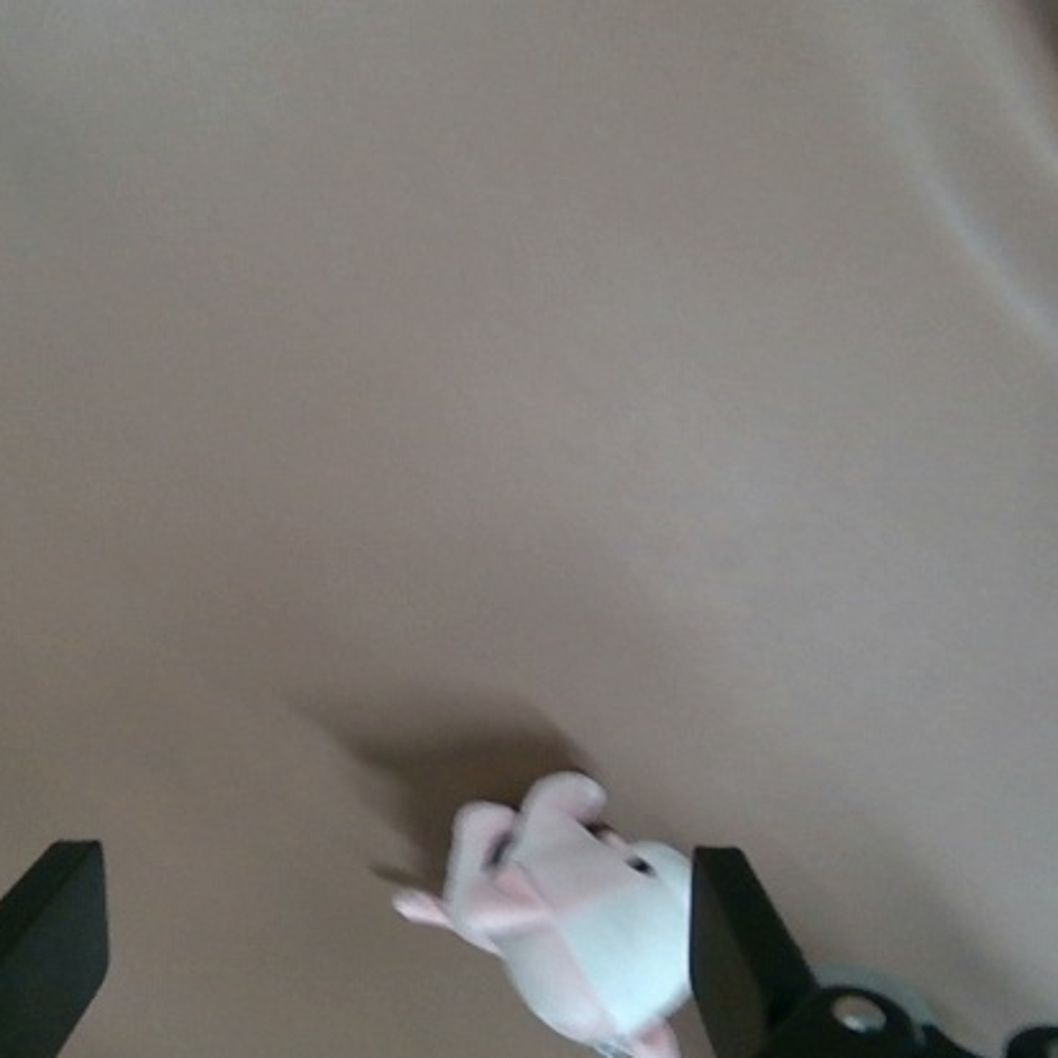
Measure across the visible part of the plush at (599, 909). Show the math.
Physical size ≈ 10.9 cm
Edge pixels: (528, 1003), (649, 844)
Size in the image = sqrt((649 - 528)^2 + (1003 - 844)^2) = 200 px
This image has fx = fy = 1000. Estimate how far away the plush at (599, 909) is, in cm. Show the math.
Distance from the camera = focal length * physical size / size in the image = 1000 * 10.9 / 200 = 54.5 cm
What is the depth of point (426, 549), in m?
0.567
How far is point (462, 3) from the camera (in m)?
0.482
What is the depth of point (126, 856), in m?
0.608
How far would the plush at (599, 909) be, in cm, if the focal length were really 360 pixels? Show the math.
Distance from the camera = focal length * physical size / size in the image = 360 * 10.9 / 200 = 19.6 cm
